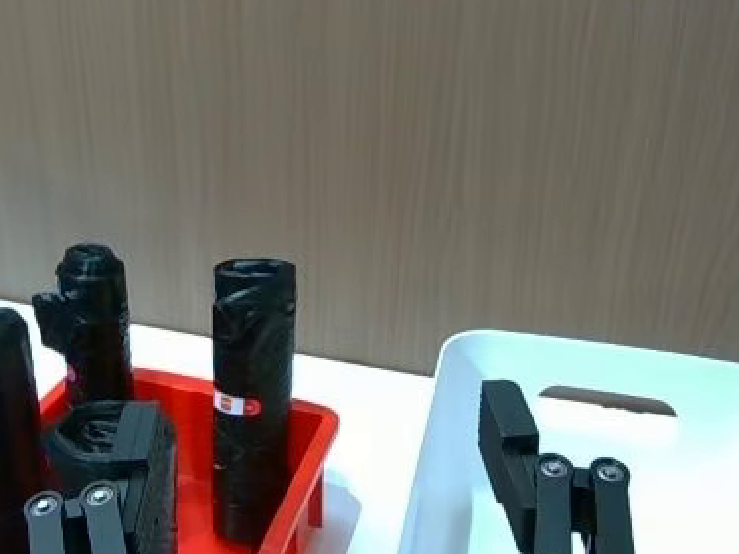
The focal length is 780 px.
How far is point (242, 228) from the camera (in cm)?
64.0
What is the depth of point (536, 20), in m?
0.522
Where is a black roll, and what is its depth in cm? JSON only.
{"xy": [253, 313], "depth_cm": 41.2}
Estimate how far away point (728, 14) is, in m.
0.484
